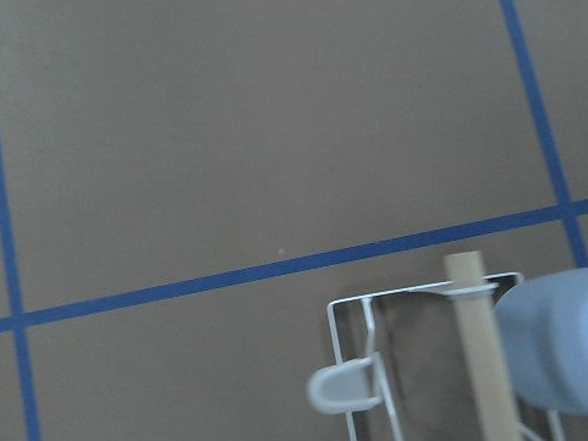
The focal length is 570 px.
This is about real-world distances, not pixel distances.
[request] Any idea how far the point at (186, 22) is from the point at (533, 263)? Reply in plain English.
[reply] A string stretched from the point at (186, 22) to the point at (533, 263) would measure 0.313 meters.
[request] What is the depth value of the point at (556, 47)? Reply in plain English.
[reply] The photo places the point at (556, 47) at a depth of 0.401 meters.
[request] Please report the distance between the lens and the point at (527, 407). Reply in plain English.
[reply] The point at (527, 407) appears at a camera distance of 0.370 meters.
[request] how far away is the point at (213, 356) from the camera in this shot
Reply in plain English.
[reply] The camera sees the point at (213, 356) at a depth of 0.405 meters.
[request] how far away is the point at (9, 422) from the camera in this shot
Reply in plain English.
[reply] In this image, the depth of the point at (9, 422) is roughly 0.419 meters.
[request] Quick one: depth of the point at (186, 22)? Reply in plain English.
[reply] Judging by eye, the point at (186, 22) is 0.440 meters from the camera.
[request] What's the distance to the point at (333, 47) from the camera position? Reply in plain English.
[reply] The point at (333, 47) is at a depth of 0.423 meters.
